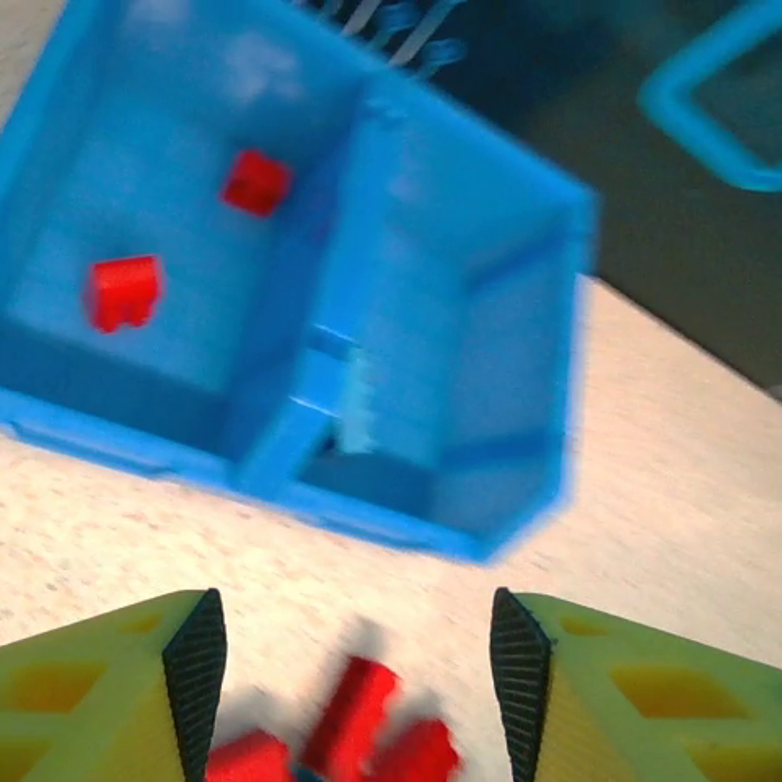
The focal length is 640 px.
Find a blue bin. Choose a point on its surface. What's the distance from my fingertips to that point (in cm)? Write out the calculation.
Where the fingertips would meet: pixel (358, 623), depth ≈ 9.3 cm
Blue bin: pixel (253, 465), depth ≈ 29.8 cm
Ahead = object depth − fingertip depth = 29.8 − 9.3 = 20.5 cm
Right of the fingertips ≈ -4.7 cm
Down from the fingertips ≈ 0.1 cm
Straight-line distance = √(ahead² + right² + down²) = √(20.5² + (-4.7)² + 0.1²) = 21.0 cm
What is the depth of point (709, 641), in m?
0.534
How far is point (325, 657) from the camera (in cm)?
37.0
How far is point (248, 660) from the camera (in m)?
0.348
